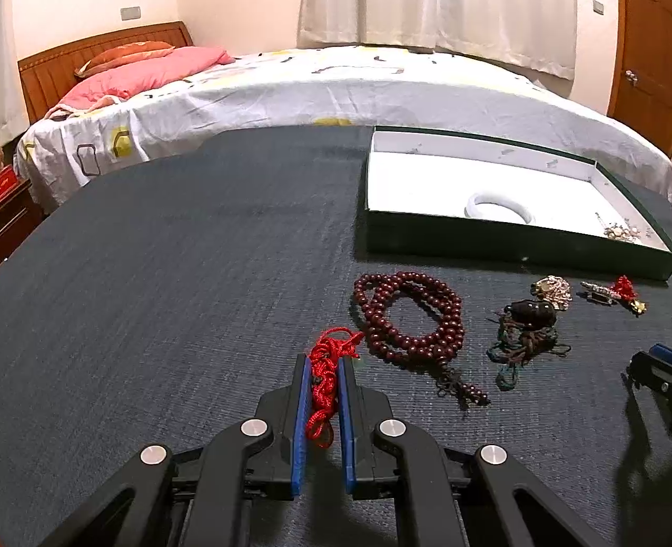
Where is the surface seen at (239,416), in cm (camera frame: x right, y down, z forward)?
(-4.7, 7.0, 14.4)

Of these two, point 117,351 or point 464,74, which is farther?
point 464,74

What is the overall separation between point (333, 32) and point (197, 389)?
2.00 meters

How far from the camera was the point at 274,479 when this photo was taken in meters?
0.06

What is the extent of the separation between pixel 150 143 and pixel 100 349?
0.67 metres

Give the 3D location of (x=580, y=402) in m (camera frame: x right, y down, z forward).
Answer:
(0.140, 0.071, 0.135)

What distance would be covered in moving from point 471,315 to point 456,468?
138mm

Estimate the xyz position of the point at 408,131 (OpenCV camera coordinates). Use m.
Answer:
(0.089, -0.174, 0.364)

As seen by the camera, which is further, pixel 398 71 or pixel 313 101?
pixel 398 71

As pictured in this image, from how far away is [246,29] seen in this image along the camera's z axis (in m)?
1.59

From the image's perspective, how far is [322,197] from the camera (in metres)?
0.30

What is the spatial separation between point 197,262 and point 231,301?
5.7 cm

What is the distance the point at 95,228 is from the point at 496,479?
0.40 meters

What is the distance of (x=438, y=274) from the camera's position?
0.22 meters

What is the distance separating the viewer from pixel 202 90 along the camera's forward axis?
0.59 m

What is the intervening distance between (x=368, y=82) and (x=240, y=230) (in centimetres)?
44.1

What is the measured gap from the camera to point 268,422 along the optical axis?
76 mm

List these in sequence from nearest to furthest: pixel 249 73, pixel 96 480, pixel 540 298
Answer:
pixel 96 480
pixel 540 298
pixel 249 73

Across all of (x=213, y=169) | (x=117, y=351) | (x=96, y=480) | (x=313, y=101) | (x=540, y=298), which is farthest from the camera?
(x=313, y=101)

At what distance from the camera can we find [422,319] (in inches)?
7.41

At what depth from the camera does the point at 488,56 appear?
1384 mm

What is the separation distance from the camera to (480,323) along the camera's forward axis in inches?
7.24
